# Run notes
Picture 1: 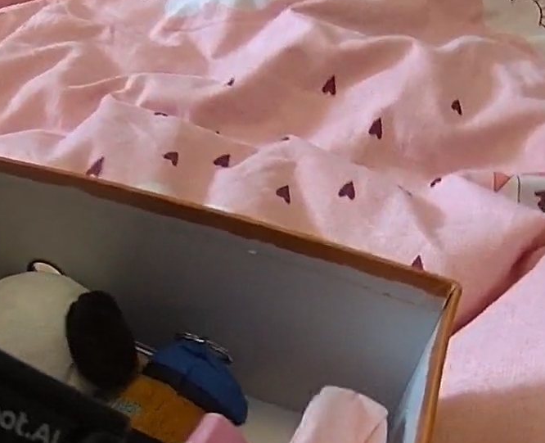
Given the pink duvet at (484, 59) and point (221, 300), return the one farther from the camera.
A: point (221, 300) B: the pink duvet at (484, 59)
B
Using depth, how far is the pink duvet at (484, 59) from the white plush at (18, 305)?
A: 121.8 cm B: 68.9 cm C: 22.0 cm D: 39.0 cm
D
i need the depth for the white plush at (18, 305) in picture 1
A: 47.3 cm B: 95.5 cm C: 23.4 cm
C
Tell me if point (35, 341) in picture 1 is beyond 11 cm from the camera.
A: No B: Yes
B
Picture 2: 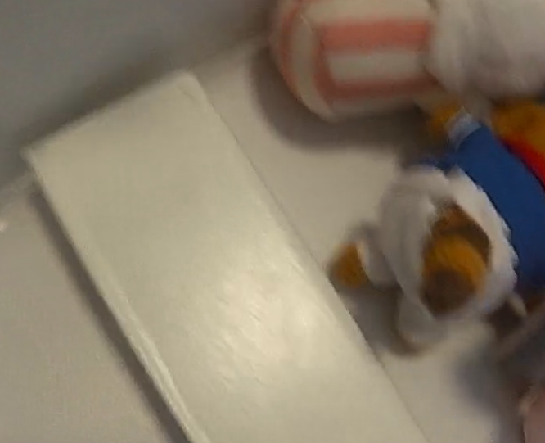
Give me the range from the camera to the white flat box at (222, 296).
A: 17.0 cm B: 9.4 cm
A
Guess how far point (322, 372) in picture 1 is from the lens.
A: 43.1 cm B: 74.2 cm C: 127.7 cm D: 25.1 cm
D
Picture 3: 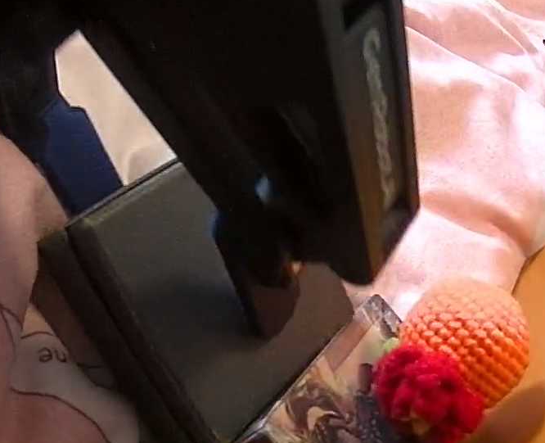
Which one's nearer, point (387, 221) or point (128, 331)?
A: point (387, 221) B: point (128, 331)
A
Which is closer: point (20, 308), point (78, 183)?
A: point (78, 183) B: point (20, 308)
B
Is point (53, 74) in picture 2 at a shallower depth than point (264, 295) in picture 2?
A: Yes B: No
A
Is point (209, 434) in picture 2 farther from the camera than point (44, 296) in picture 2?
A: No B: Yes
A
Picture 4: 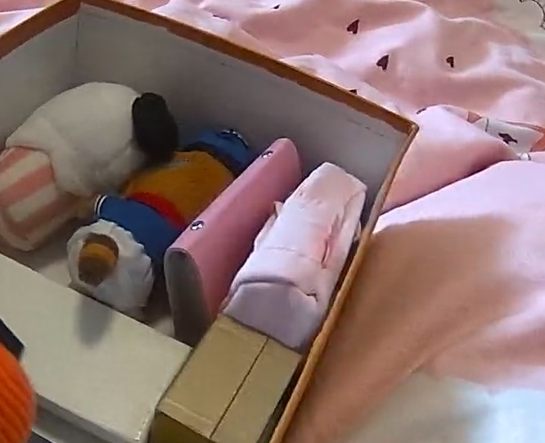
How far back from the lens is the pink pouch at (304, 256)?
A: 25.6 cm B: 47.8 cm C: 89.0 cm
A
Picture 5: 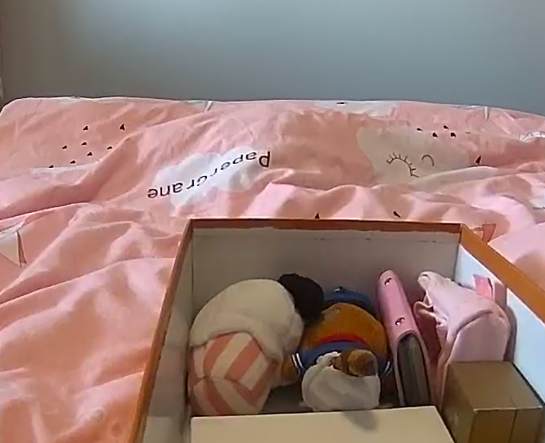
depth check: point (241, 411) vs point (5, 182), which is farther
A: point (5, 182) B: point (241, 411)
A
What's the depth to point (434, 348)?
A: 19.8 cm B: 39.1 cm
B
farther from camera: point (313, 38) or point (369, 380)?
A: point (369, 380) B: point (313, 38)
B
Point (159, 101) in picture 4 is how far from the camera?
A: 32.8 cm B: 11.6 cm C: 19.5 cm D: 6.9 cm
A
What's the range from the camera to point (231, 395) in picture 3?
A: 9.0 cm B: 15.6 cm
B
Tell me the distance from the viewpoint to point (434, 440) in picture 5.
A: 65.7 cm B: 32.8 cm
B
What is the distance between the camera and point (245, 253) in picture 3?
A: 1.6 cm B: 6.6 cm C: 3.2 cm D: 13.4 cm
D
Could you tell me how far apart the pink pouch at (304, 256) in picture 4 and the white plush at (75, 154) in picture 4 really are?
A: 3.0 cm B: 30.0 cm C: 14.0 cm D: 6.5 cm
C
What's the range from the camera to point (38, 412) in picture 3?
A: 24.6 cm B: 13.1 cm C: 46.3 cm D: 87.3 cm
B
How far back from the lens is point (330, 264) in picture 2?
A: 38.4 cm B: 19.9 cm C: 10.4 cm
B
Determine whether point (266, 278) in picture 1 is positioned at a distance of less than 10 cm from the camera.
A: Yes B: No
B
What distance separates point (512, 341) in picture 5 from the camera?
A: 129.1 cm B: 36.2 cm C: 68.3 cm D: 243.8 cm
B
